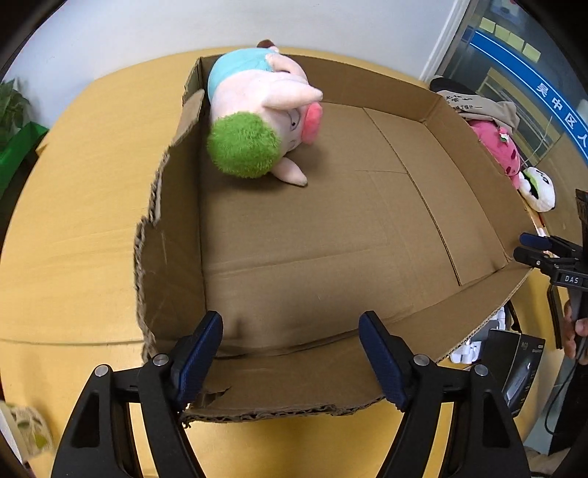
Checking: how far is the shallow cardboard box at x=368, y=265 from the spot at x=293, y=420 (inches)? 5.8 inches
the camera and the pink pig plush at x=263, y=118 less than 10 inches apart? Yes
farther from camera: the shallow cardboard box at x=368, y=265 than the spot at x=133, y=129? No
